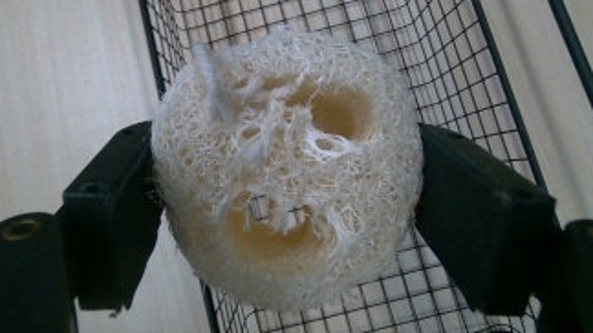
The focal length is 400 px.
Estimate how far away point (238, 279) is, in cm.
7.9
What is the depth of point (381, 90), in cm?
8.2
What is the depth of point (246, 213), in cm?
7.8
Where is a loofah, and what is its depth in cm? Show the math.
Position in the image: (288, 147)
Edges: (265, 39), (316, 304)
Size in pixels = sqrt((316 - 265)^2 + (304 - 39)^2) = 270 px
Actual size: about 5.5 cm
Distance = focal length * actual size / size in pixels = 400 * 5.5 / 270 = 8.1 cm
